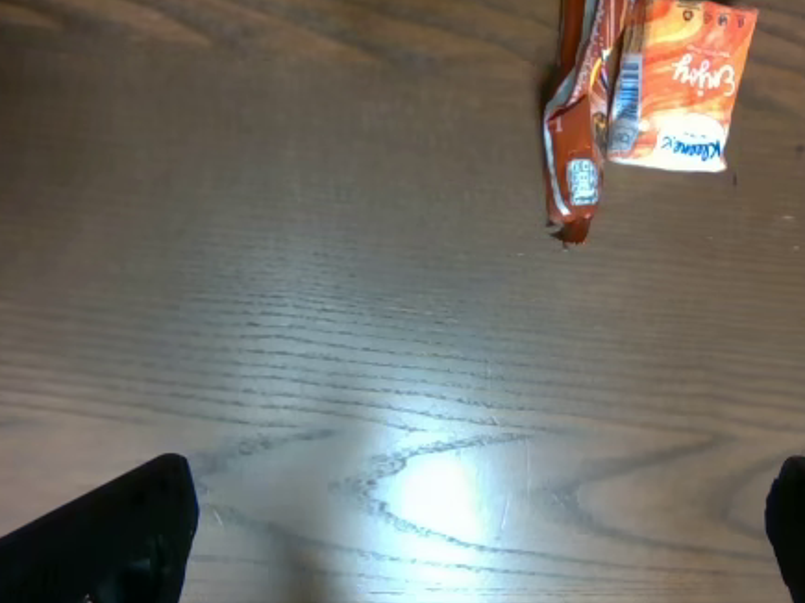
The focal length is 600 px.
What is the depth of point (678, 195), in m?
0.305
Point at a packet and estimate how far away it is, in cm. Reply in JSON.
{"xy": [687, 41], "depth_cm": 25.7}
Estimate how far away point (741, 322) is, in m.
0.327
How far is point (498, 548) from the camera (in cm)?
33.9
